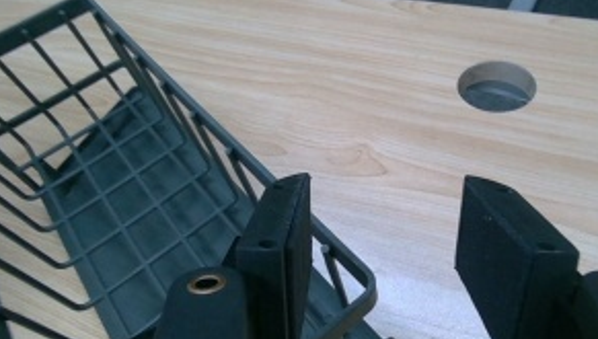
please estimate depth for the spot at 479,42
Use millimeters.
About 315 millimeters.

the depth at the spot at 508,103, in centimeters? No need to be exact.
About 29 centimeters.

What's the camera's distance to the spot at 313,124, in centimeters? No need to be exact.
About 30 centimeters.

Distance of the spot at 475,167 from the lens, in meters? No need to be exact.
About 0.25 meters.

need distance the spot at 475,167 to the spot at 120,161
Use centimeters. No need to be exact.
About 21 centimeters.

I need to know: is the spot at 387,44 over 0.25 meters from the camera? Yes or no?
Yes.

